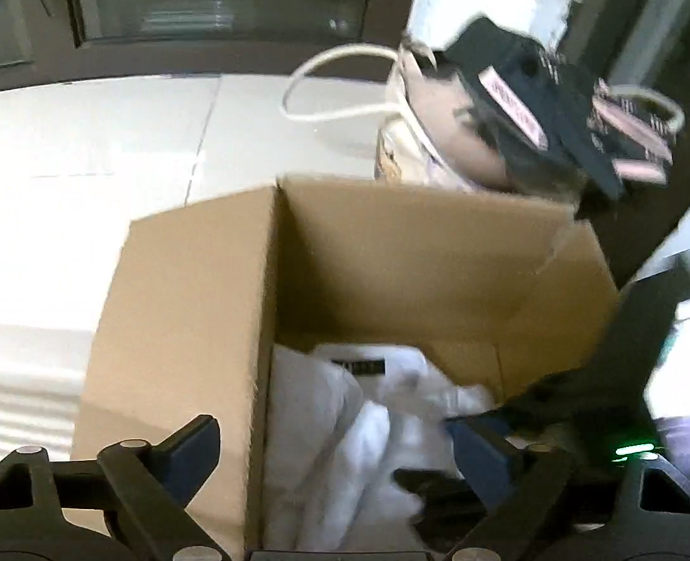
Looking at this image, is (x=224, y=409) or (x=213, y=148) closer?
(x=224, y=409)

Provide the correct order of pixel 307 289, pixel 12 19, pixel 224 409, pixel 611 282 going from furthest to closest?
pixel 12 19 > pixel 307 289 > pixel 611 282 > pixel 224 409

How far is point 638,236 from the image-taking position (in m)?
0.379

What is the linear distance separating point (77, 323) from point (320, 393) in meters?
0.282

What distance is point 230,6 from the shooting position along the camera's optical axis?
0.661 m

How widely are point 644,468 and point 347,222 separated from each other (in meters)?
0.304

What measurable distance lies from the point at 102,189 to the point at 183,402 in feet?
1.485

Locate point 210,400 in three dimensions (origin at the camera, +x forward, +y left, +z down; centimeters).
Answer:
(23.2, 6.9, 6.1)

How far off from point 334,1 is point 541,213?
1.741 ft

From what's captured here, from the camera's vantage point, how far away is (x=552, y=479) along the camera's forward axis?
0.258ft

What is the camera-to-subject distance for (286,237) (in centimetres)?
37.2

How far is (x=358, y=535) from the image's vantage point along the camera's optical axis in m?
0.324

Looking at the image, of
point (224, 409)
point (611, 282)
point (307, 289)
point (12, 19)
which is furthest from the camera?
point (12, 19)

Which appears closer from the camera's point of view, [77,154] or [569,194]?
[569,194]

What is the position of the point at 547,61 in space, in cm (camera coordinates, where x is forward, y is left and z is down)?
(31.8, -15.6, -17.1)

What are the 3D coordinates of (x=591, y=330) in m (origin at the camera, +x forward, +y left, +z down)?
(0.343, -0.197, 0.038)

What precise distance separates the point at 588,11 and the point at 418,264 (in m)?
0.426

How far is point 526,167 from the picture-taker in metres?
0.342

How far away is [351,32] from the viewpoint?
0.718m

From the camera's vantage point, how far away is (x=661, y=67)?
43.1cm

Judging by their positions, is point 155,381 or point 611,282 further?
point 611,282

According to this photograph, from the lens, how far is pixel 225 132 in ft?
2.165

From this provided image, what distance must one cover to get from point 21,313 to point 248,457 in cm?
40.3
